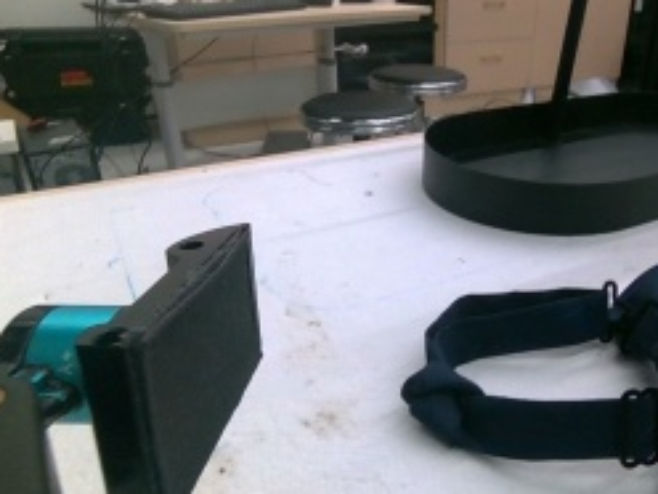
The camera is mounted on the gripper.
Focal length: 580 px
Does the spot at column 197, row 205 or the spot at column 157, row 142 sit farther from the camera?

I think the spot at column 157, row 142.

What's the 3D distance the tray at column 611, row 165 to the spot at column 229, row 19?

Estimated: 121.4 cm.

quick q: the tray at column 611, row 165 under 84 cm from the cam?

Yes.

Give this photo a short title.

Robot gripper at a lab table

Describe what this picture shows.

A black gripper jaw reaches over a white-covered table holding a dark navy strap with a knot and metal-style clips and a black oval tray with an upright handle, with stools and desks in the background.

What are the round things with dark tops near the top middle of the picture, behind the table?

They are stools with black seats.

Camera distance of the spot at column 229, row 19?

It's roughly 141.5 cm from the lens.

